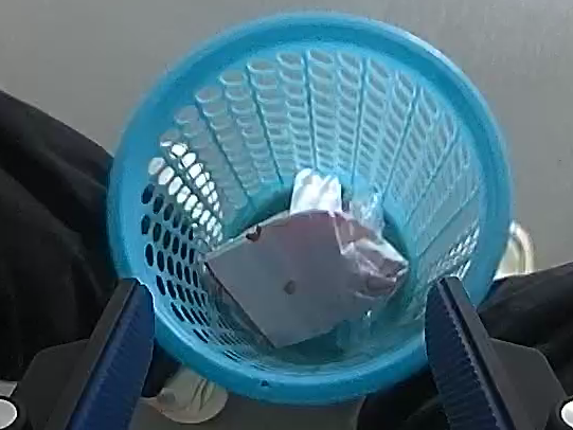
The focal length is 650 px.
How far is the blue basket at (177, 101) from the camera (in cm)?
44.2
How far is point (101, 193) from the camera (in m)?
0.45
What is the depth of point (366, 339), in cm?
60.4
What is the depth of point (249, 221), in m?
0.68
